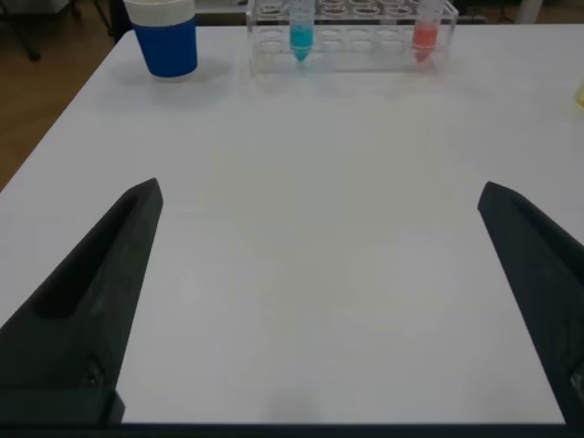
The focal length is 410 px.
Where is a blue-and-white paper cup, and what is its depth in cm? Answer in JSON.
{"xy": [165, 58], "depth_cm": 45.7}
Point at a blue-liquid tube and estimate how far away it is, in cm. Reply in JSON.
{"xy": [302, 27], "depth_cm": 46.6}
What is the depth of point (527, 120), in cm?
42.1
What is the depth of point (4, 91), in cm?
200.5
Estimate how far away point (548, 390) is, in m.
0.222
